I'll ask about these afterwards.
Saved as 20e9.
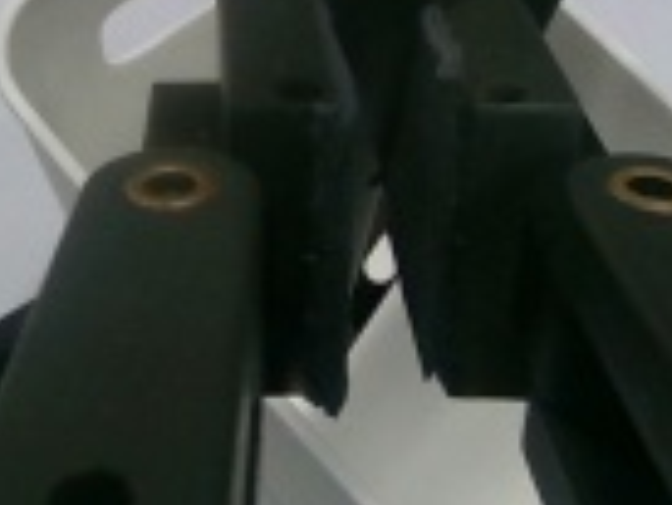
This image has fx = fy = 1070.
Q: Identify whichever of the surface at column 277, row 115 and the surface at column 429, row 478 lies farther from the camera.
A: The surface at column 429, row 478
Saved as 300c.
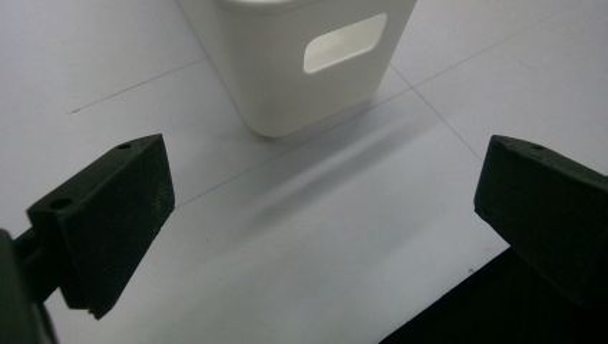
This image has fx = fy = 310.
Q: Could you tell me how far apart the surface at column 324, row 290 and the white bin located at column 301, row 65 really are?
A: About 10.4 cm
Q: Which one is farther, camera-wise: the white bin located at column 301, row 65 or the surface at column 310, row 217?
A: The surface at column 310, row 217
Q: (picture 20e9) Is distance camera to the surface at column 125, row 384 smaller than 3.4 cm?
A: No
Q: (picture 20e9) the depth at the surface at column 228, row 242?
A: About 7.5 cm
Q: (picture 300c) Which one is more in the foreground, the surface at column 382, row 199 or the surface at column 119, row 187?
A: The surface at column 119, row 187
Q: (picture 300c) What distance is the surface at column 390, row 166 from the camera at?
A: About 18.0 cm
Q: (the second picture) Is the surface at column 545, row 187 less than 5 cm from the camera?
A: No
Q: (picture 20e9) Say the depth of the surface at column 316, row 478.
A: About 18.3 cm
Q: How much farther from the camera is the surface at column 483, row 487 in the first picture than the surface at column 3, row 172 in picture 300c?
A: 9.0 cm
